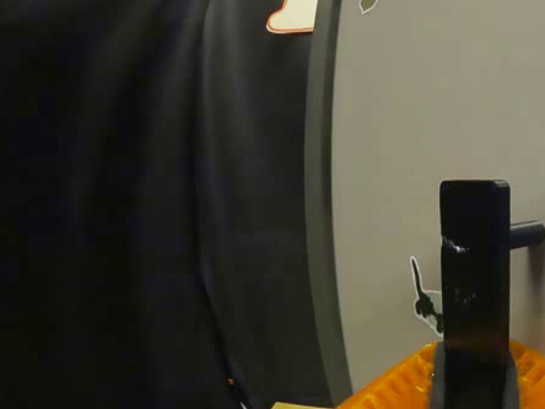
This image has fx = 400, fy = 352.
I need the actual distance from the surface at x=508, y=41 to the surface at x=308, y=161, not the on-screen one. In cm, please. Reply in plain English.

The distance of the surface at x=508, y=41 from the surface at x=308, y=161 is about 20.4 cm.

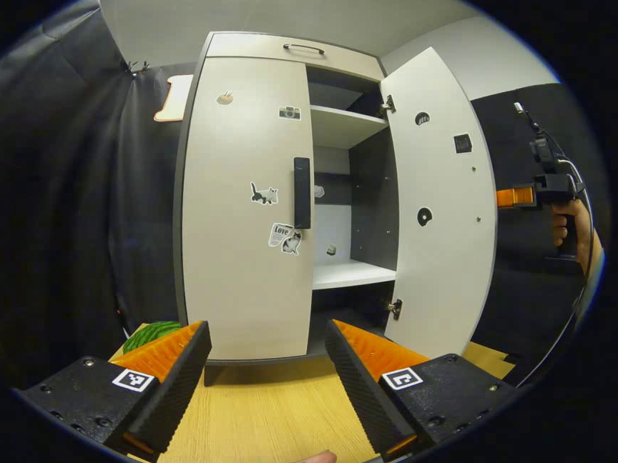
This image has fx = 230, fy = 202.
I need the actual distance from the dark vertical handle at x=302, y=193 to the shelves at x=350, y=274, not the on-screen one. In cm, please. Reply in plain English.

The distance of the dark vertical handle at x=302, y=193 from the shelves at x=350, y=274 is about 27.3 cm.

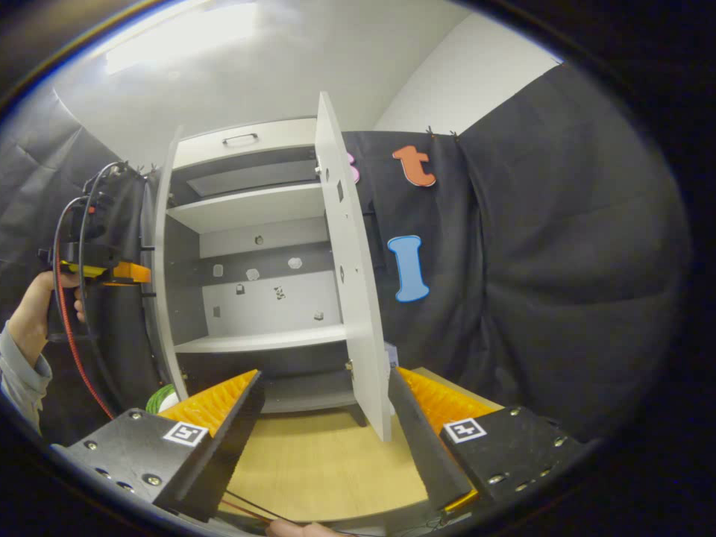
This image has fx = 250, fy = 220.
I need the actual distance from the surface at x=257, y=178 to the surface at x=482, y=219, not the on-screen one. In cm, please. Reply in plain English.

The distance of the surface at x=257, y=178 from the surface at x=482, y=219 is about 97.3 cm.

